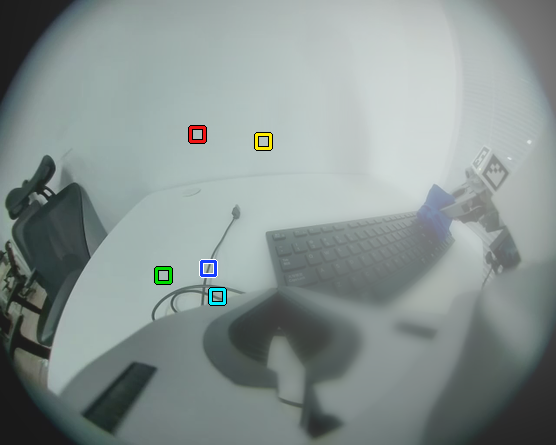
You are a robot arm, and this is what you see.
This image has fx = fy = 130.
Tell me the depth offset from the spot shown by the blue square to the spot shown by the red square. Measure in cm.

17.4 centimetres

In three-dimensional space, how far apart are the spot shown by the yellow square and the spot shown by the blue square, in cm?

40.3 centimetres

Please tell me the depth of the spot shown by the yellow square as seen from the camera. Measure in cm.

38.6 centimetres

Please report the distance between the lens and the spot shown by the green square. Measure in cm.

13.4 centimetres

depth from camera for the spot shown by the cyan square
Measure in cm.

12.0 centimetres

